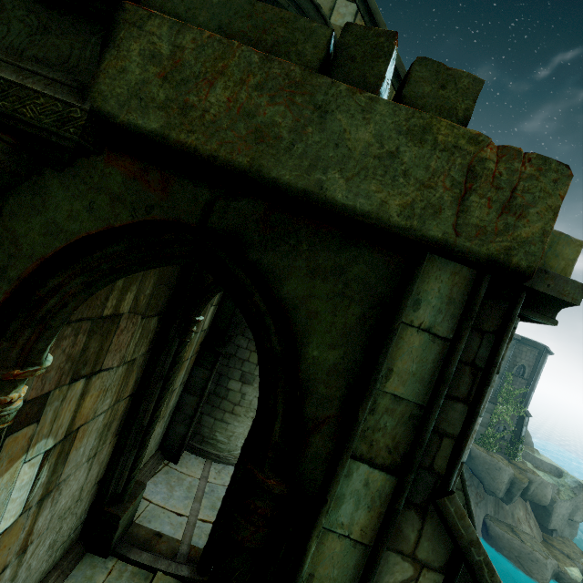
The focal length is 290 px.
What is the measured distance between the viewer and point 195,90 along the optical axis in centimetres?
181

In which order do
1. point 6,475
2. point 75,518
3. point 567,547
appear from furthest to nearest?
point 567,547 > point 75,518 > point 6,475

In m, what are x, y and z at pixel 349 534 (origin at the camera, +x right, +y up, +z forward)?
(0.38, -1.61, 1.93)

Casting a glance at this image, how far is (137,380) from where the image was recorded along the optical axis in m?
5.82

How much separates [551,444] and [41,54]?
106417 mm

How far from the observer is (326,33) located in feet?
6.31

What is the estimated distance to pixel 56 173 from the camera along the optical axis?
201 cm

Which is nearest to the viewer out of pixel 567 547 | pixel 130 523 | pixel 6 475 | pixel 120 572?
pixel 6 475

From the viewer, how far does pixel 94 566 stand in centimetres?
570

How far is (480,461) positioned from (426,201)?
2769 centimetres

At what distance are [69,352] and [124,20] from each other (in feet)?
11.3

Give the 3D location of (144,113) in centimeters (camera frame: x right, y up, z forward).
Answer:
(-92, 112, 183)

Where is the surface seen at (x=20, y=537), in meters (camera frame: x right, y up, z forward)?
(-3.72, -3.38, 4.00)

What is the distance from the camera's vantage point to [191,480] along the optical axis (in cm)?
893

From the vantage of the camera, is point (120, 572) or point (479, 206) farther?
point (120, 572)

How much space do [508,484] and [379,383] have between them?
2873 cm

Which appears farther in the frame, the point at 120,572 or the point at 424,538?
the point at 120,572

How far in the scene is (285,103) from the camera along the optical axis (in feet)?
5.97

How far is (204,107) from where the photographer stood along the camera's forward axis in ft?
5.97

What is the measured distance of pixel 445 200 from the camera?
182 cm

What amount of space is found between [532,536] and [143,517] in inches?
1077

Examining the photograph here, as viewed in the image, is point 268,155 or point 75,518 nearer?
point 268,155

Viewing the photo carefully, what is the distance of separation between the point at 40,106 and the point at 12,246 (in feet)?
3.08
